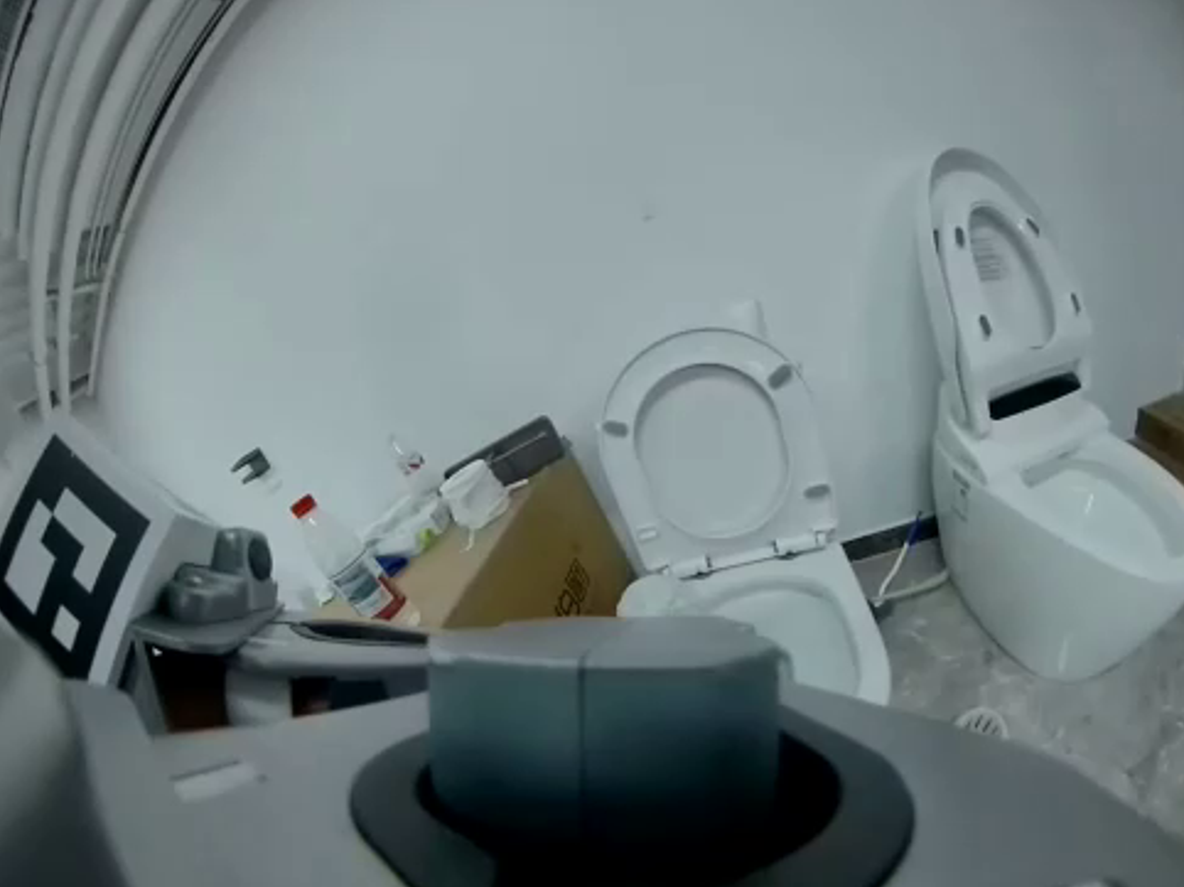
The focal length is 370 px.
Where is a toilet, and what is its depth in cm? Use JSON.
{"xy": [711, 448], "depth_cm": 59.0}
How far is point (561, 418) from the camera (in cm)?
88.5
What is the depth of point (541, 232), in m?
0.685
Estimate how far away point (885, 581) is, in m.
0.861
